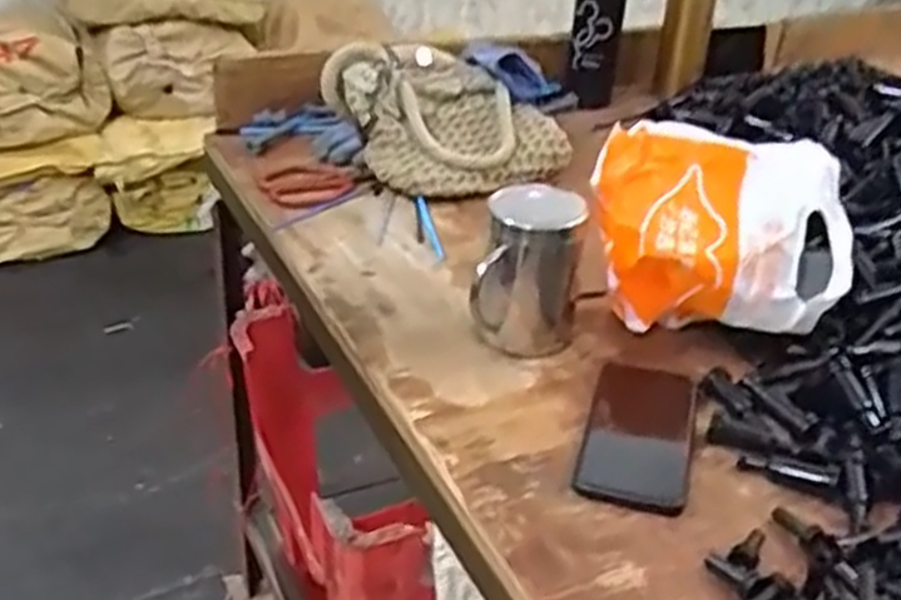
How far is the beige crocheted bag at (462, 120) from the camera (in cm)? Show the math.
Endpoints: (325, 64), (559, 174)
Actual size ≈ 28.9 cm
Apparent size = √((559 − 325)² + (174 − 64)²) = 259 px
Focal length ≈ 990 px
Depth = focal length × actual size ÷ apparent size = 990 × 28.9 ÷ 259 = 110.5 cm
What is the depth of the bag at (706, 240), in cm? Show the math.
Endpoints: (598, 226), (851, 226)
Actual size ≈ 20.6 cm
Apparent size = 851 − 598 = 253 px
Depth = focal length × actual size ÷ apparent size = 990 × 20.6 ÷ 253 = 80.6 cm
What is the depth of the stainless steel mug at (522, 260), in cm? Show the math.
Endpoints: (539, 183), (516, 357)
Actual size ≈ 14.1 cm
Apparent size = √((539 − 516)² + (357 − 183)²) = 176 px
Depth = focal length × actual size ÷ apparent size = 990 × 14.1 ÷ 176 = 79.3 cm
